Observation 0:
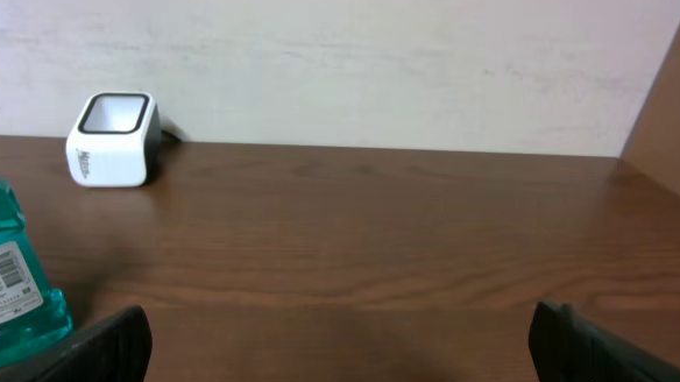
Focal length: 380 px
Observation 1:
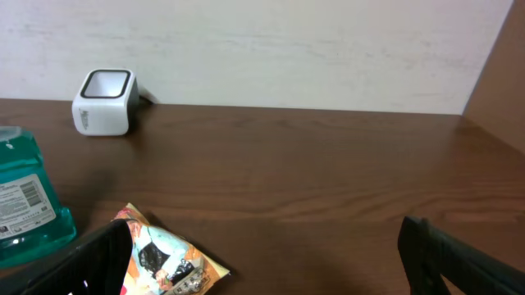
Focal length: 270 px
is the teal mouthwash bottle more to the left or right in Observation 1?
Left.
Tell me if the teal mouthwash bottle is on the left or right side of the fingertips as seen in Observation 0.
Left.
